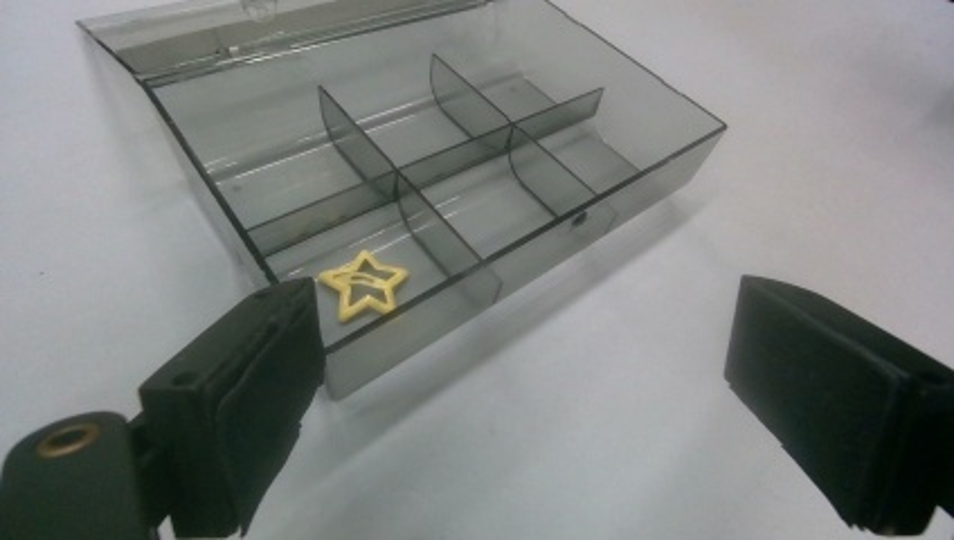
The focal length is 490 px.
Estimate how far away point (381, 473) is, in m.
0.144
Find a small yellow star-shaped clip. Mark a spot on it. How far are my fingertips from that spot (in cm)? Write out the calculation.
Where the fingertips would meet: pixel (518, 302), depth ≈ 11.4 cm
Small yellow star-shaped clip: pixel (365, 282), depth ≈ 17.6 cm
Forward = object depth - fingertip depth = 17.6 - 11.4 = 6.2 cm
Right of the fingertips ≈ -5.0 cm
Down from the fingertips ≈ -0.3 cm
Distance = √(forward² + right² + down²) = √(6.2² + (-5.0)² + (-0.3)²) = 8.0 cm
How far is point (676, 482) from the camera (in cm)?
15.6
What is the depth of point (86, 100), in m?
0.211
